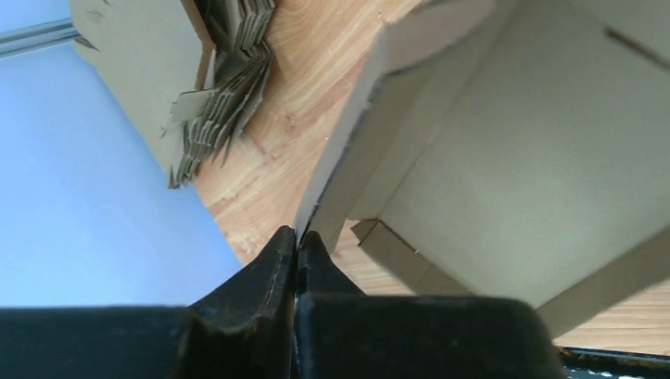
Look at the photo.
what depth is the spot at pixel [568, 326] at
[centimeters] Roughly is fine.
Approximately 29 cm.
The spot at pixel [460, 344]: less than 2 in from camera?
Yes
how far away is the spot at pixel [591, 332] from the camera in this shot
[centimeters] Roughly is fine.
Roughly 29 cm from the viewpoint.
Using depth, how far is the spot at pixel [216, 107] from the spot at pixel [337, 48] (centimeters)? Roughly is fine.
Just about 14 cm.
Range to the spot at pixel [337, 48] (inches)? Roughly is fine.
Around 13 in.
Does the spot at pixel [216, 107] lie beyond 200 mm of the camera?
Yes
